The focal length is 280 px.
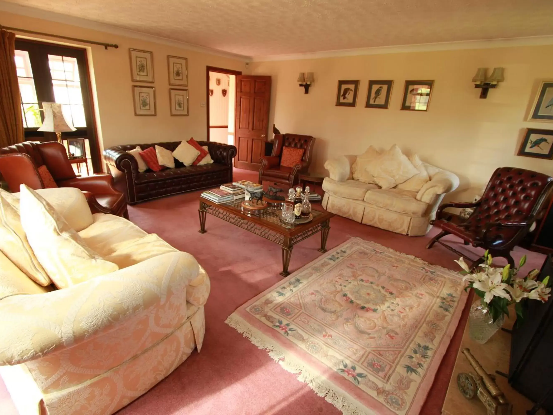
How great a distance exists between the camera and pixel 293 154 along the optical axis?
5224mm

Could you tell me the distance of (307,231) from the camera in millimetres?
2744

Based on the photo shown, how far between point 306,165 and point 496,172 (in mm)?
2613

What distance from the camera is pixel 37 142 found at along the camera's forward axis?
3420mm

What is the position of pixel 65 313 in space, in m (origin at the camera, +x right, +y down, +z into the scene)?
(-0.76, 0.38, 0.96)

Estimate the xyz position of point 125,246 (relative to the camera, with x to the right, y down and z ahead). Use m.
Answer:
(-1.08, 0.28, 1.93)

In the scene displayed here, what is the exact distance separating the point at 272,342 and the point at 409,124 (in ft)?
13.7

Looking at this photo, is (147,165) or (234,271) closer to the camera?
(234,271)

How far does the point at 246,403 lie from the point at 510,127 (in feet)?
15.1

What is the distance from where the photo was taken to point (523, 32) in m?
3.38

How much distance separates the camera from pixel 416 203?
3.52 m

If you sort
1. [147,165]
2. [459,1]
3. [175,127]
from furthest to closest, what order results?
[175,127], [147,165], [459,1]

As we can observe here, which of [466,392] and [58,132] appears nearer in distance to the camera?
[466,392]

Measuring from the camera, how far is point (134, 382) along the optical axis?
1.35 metres

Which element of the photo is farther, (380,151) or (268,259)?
(380,151)

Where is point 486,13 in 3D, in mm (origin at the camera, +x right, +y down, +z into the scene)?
(2050, -1898, 2807)

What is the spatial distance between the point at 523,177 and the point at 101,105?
18.2ft

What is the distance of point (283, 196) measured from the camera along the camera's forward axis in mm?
3322

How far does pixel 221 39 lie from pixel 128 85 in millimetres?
1709

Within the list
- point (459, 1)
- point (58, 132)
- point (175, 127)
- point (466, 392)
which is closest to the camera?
point (466, 392)

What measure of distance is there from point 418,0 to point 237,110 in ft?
14.3

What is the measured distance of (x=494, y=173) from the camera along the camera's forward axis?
3.24m

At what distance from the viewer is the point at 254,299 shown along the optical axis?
7.25 ft
